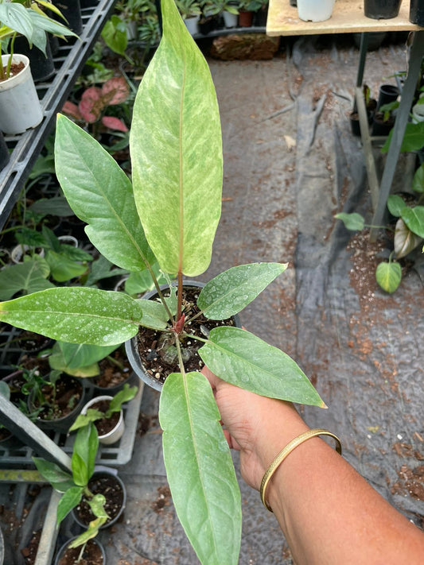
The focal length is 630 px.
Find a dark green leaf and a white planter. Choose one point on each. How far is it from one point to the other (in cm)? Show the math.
Dark green leaf: at (256, 365), depth ≈ 55.2 cm
White planter: at (115, 430), depth ≈ 91.5 cm
Offset across the image ≈ 22.8 cm
Depth offset = 91.5 - 55.2 = 36.3 cm
Distance = sqrt(offset across the image^2 + depth offset^2) = sqrt(22.8^2 + 36.3^2) = 42.9 cm
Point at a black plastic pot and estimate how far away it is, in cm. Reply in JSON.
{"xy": [134, 346], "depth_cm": 65.2}
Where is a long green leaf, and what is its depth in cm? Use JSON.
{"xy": [99, 197], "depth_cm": 57.6}
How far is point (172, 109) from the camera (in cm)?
51.9
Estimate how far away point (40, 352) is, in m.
0.94
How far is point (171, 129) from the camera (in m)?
0.52
